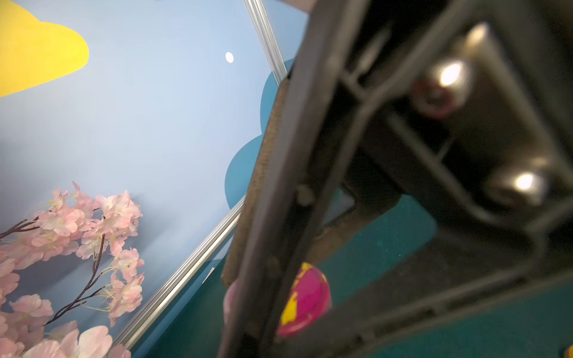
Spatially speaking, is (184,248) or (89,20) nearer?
(89,20)

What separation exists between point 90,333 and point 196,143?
41.4 cm

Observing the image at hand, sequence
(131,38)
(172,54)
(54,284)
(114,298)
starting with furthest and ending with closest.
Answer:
(172,54), (131,38), (54,284), (114,298)

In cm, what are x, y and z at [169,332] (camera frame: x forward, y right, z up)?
(44.9, -25.3, -28.7)

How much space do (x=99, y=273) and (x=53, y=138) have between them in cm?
22.0

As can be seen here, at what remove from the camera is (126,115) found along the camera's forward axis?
0.396 m

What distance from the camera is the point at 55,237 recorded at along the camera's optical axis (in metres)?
0.273

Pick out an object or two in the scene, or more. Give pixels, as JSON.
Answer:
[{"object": "jar", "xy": [309, 297]}]

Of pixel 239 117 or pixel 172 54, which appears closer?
pixel 172 54

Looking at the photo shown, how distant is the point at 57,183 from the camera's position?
13.25 inches

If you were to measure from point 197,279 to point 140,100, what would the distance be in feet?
1.339

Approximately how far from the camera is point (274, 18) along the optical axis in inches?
22.59

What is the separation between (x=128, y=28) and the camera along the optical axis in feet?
1.262

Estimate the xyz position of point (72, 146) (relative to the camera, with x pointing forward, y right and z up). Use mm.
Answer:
(345, -362, 79)

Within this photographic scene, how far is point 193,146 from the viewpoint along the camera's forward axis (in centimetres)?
49.5

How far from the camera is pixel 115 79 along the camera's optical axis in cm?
37.9

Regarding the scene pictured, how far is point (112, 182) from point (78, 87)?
159 millimetres

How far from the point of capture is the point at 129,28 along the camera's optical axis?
38.6 centimetres
